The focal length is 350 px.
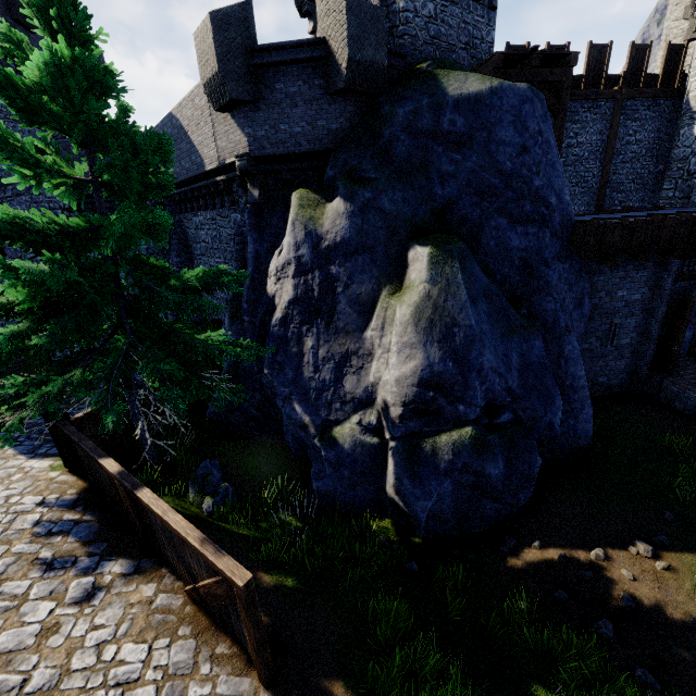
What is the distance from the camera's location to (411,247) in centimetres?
838

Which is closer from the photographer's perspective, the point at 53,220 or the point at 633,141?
the point at 53,220

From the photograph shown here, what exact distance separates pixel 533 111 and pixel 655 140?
478 inches

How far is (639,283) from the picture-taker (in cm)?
1084

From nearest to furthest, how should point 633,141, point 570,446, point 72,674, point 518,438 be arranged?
1. point 72,674
2. point 518,438
3. point 570,446
4. point 633,141

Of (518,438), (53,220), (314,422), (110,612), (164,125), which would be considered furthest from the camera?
(164,125)

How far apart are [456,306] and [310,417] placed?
4.43 m

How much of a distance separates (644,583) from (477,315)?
225 inches

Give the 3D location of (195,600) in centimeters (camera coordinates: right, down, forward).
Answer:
(-225, 372, 512)

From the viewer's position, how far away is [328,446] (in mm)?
8461

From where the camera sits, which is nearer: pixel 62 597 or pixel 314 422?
pixel 62 597

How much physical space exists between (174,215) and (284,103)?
11.9 meters

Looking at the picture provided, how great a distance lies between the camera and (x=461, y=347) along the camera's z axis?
7.56 m

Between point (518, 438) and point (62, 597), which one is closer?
point (62, 597)

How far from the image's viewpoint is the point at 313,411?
346 inches

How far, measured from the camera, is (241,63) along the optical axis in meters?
9.25

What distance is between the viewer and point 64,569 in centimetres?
541

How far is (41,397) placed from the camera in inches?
245

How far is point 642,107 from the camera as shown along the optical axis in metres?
15.8

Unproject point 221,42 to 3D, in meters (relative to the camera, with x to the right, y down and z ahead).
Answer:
(-3.22, -7.75, 8.84)

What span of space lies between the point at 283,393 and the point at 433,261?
4.99m

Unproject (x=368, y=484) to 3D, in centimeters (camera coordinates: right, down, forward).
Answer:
(48, 325, 829)

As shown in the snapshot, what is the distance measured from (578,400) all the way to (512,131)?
753cm
